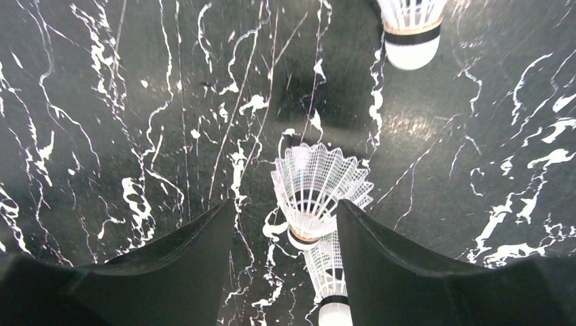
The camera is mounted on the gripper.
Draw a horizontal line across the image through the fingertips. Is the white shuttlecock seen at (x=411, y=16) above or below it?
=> above
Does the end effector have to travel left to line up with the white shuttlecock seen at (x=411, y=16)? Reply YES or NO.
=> NO
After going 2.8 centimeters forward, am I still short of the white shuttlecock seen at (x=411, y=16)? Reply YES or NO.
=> YES
